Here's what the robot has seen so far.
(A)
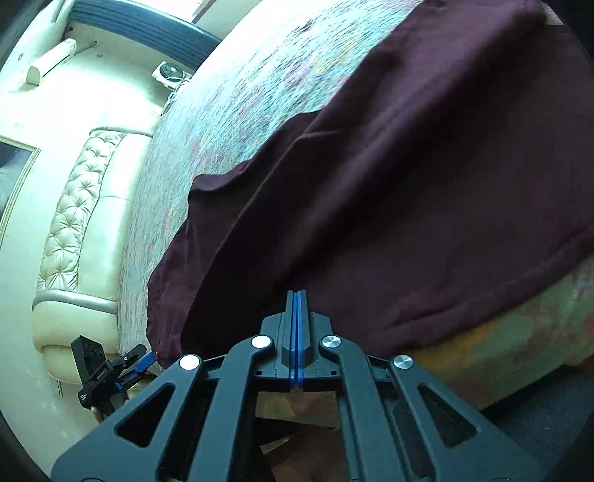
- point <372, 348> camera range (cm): 10.9
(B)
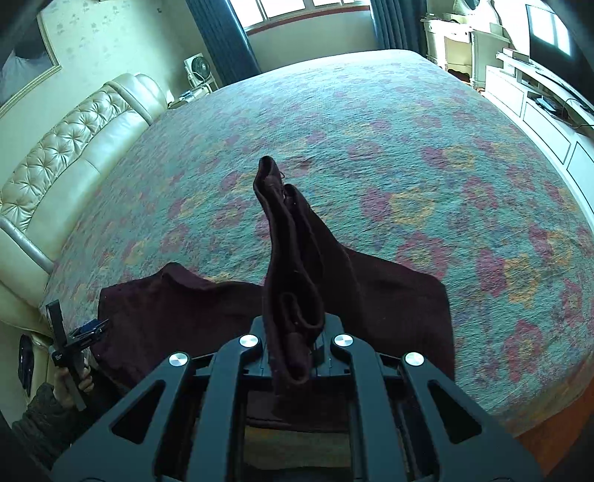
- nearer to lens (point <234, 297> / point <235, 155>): point <234, 297>
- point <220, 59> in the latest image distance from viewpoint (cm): 209.9
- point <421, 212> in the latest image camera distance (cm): 27.5
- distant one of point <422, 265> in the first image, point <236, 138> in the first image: point <236, 138> in the first image
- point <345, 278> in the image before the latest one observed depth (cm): 13.3
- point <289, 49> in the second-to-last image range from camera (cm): 25.4
